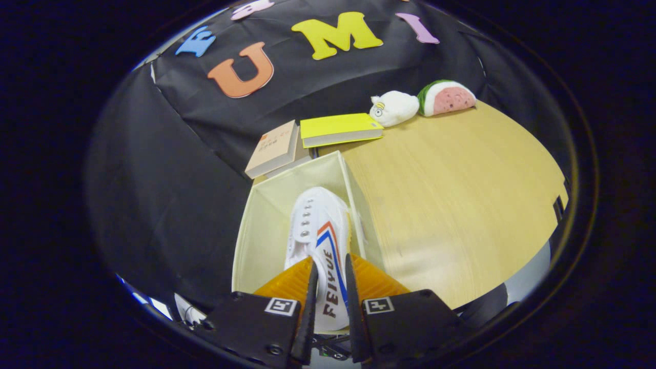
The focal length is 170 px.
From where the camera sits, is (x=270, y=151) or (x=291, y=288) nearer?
(x=291, y=288)

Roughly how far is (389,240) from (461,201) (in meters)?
0.186

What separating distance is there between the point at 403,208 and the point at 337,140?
1.024ft

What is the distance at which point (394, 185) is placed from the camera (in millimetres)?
380

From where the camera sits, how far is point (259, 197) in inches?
12.47

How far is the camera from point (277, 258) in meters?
0.282

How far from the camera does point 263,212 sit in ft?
1.015

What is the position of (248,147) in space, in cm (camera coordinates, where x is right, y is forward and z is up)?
(-47.6, 81.8, 26.4)

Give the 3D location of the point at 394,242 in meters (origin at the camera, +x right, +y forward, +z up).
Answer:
(0.122, 0.293, -0.123)

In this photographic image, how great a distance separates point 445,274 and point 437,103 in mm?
596

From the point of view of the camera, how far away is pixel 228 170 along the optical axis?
2.742 ft

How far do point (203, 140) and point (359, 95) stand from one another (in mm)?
880

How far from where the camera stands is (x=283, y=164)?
0.479m

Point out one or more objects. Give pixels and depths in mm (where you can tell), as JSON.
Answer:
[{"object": "yellow book", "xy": [337, 130], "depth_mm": 490}, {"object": "white canvas shoe", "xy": [320, 236]}, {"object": "tan book", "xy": [274, 148], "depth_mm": 506}, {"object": "open cream storage box", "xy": [266, 225], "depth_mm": 302}]

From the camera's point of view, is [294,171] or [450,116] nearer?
[294,171]

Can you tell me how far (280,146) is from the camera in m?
0.501

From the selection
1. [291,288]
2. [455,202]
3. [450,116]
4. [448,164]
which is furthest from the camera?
[450,116]

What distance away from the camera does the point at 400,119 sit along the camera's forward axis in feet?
1.579
